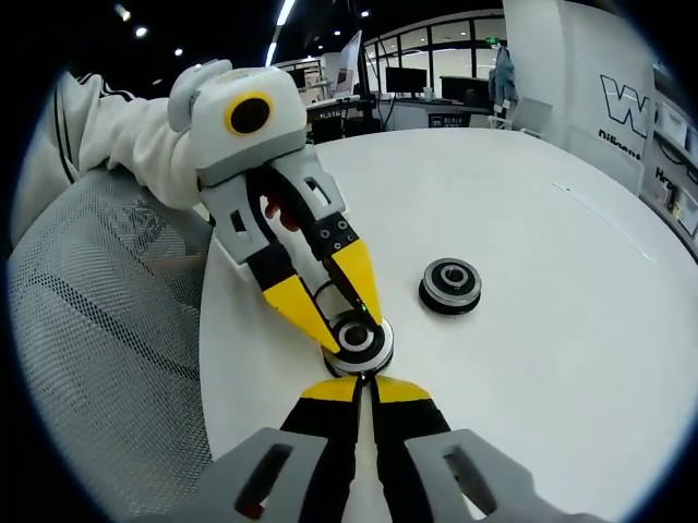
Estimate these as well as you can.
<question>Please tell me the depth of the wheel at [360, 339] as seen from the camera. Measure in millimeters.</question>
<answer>About 120 mm.</answer>
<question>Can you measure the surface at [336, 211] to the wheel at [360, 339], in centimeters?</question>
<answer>About 7 cm.</answer>
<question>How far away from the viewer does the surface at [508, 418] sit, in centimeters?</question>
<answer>About 9 cm.</answer>
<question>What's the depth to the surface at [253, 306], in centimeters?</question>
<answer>About 17 cm.</answer>
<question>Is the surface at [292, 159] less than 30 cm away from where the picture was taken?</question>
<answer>Yep.</answer>
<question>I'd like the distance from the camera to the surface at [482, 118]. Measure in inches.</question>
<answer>About 66 in.</answer>
